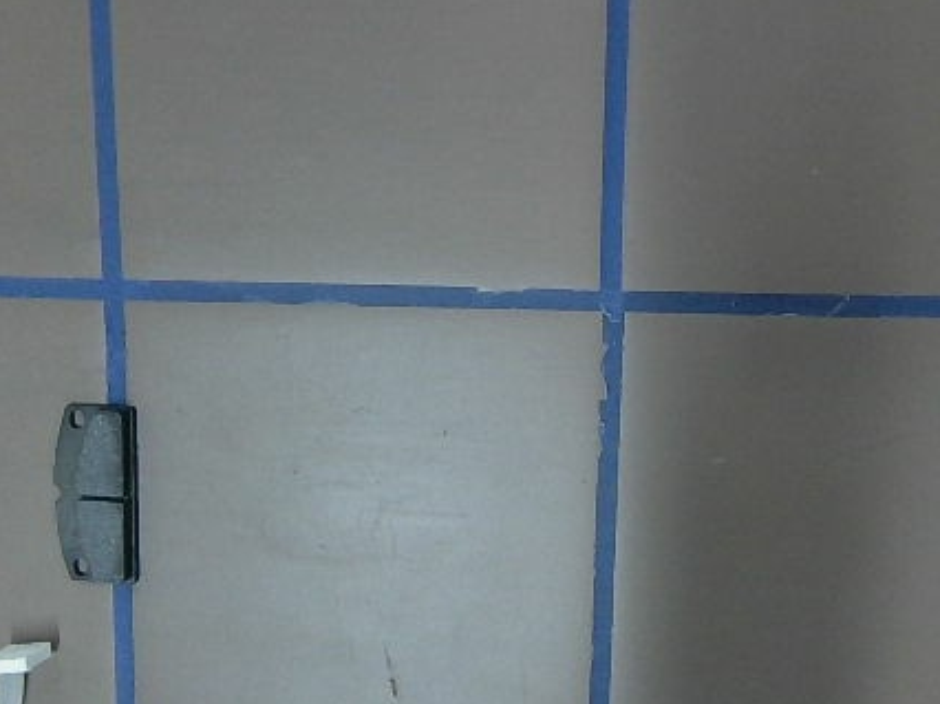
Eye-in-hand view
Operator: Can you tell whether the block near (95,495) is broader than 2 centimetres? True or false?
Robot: true
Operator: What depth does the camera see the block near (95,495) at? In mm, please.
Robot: 497 millimetres
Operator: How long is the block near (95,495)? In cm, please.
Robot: 8.8 centimetres
